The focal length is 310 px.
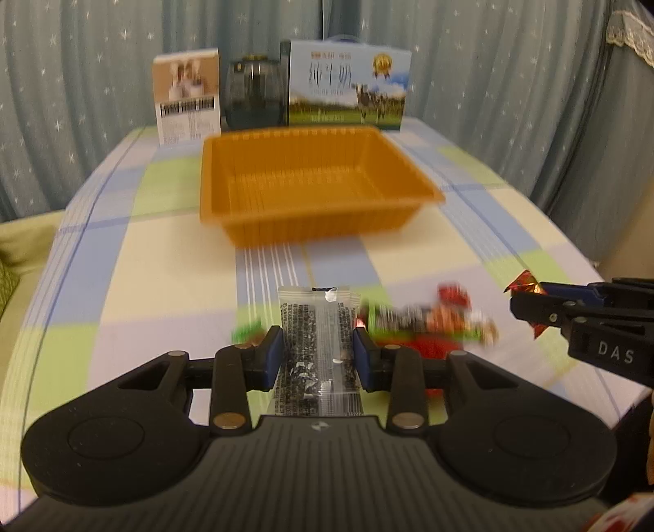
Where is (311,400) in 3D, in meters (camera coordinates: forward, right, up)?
(0.130, -0.004, -0.065)

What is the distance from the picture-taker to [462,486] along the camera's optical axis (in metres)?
0.04

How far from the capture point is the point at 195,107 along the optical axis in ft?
1.71

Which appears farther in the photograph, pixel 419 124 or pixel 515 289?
pixel 419 124

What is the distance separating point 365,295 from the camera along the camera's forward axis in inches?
11.95

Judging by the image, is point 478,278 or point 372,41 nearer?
point 478,278

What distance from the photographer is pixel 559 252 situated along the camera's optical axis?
383 millimetres

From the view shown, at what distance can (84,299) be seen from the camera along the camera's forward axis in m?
0.26

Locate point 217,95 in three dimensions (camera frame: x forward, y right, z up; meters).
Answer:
(0.522, -0.203, 0.327)

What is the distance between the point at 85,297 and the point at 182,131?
0.42 metres

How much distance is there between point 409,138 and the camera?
656 mm

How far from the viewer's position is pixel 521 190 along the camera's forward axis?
3.666 feet

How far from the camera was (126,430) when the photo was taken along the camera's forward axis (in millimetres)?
49

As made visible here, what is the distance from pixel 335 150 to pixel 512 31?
97.6cm

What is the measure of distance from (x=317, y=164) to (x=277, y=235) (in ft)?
0.65

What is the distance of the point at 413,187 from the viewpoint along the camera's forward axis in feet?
1.25

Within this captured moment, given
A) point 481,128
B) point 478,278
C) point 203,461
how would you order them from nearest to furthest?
point 203,461, point 478,278, point 481,128

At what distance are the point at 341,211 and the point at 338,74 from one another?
1.395ft

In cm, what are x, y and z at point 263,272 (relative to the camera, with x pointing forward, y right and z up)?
(31.6, -5.8, -1.4)

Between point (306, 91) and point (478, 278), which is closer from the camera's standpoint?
point (478, 278)

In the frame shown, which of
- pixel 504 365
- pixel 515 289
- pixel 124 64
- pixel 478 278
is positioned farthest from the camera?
pixel 124 64

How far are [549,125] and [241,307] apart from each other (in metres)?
1.33

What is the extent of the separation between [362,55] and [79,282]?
647 mm
